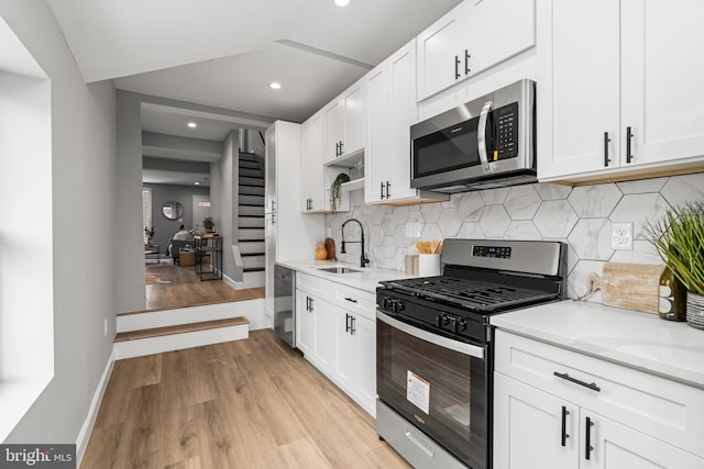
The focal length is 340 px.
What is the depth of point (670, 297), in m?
1.228
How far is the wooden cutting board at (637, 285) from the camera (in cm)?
139.5
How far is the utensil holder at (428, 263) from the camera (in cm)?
227.5
